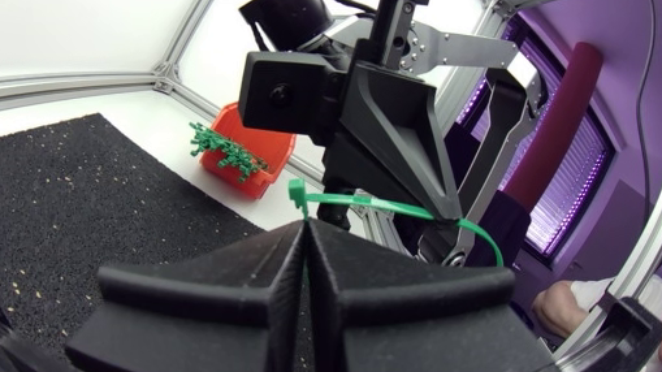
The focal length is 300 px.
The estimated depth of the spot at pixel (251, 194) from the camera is 20.8 inches.
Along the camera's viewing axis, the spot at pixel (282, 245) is 3.0 inches out.
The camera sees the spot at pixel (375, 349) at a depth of 1.4 inches.
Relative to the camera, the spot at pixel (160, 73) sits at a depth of 26.3 inches.
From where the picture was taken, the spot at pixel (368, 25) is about 8.0 inches away.
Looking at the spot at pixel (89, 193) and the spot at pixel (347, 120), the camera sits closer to the spot at pixel (347, 120).
